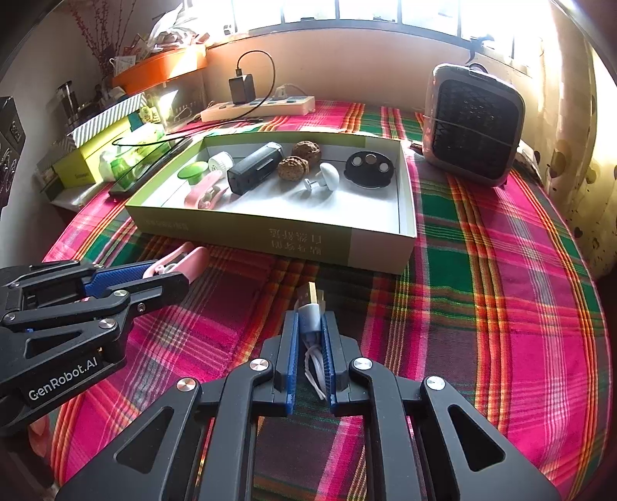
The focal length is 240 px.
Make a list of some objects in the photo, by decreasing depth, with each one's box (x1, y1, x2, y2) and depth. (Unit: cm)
- black power adapter: [229, 68, 256, 105]; 38.6 cm
- white power strip: [201, 96, 315, 123]; 37.2 cm
- white plastic knob: [208, 151, 234, 173]; 22.4 cm
- walnut: [291, 141, 322, 168]; 22.0 cm
- walnut: [277, 156, 309, 182]; 20.7 cm
- black oval device: [344, 151, 394, 188]; 20.6 cm
- black plastic case: [227, 142, 283, 195]; 20.5 cm
- green round cap: [177, 161, 209, 185]; 19.8 cm
- white plastic knob: [304, 163, 340, 192]; 19.5 cm
- gray portable heater: [423, 64, 525, 186]; 16.8 cm
- green cardboard box: [126, 131, 417, 274]; 15.4 cm

